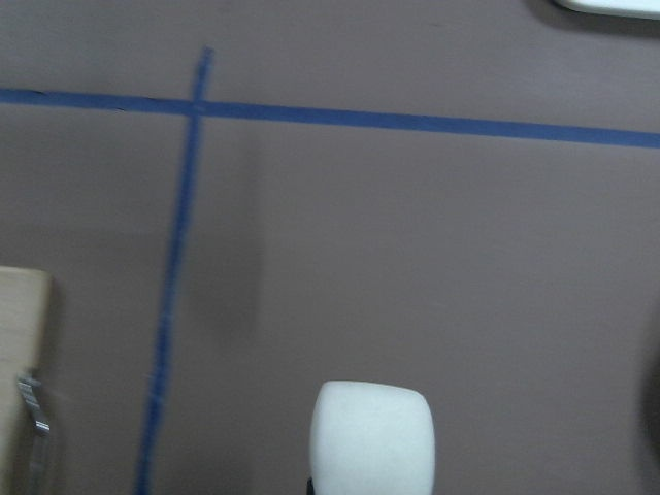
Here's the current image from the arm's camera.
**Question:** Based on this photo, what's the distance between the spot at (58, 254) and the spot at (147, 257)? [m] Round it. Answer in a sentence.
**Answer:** The actual distance between the spot at (58, 254) and the spot at (147, 257) is close to 0.06 m.

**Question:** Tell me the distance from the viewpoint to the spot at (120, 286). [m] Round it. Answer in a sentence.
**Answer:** Along the camera's viewing axis, the spot at (120, 286) is 0.29 m out.

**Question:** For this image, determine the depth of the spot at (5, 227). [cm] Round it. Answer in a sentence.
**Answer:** The spot at (5, 227) sits 30 cm from the camera.

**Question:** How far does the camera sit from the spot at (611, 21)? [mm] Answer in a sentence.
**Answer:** The spot at (611, 21) lies at roughly 307 mm from the camera.

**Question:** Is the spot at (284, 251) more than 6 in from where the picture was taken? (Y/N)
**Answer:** Y

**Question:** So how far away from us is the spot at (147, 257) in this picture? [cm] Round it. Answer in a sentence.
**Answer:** In camera coordinates, the spot at (147, 257) has a depth of 30 cm.

